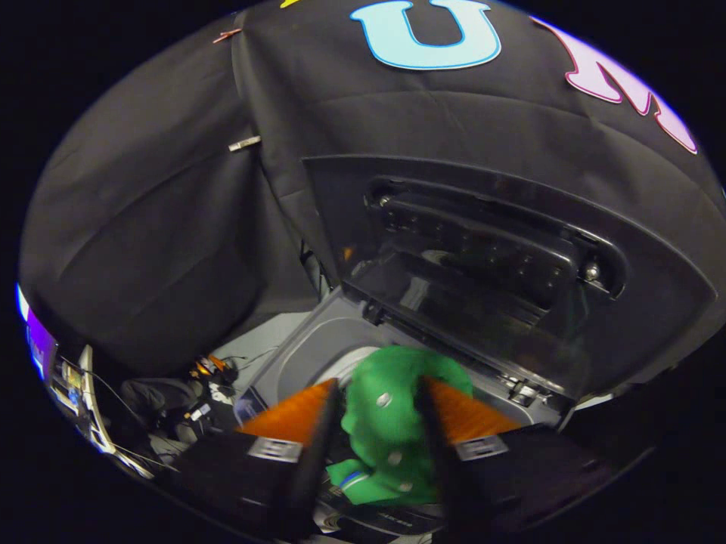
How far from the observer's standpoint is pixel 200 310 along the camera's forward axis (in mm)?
912

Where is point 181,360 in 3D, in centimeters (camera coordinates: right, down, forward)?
(-93.0, 49.0, 91.5)

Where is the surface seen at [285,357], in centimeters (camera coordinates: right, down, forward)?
(-11.2, 13.6, 32.0)

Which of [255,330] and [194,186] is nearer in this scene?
[194,186]

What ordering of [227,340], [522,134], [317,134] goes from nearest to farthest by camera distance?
[522,134], [317,134], [227,340]

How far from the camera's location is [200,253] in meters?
0.803

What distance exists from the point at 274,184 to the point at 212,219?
0.270 metres

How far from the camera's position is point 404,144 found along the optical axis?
0.489 metres

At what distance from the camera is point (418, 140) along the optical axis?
0.462 meters

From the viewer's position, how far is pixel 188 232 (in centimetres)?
72.6

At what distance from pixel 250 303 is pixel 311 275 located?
346 millimetres

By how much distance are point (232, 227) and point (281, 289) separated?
1.483 ft

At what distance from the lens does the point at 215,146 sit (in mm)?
617

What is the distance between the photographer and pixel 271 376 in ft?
1.015

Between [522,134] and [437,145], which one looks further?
[437,145]

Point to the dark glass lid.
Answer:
(482, 280)

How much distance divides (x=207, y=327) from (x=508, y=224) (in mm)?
1230

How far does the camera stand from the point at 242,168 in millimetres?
735
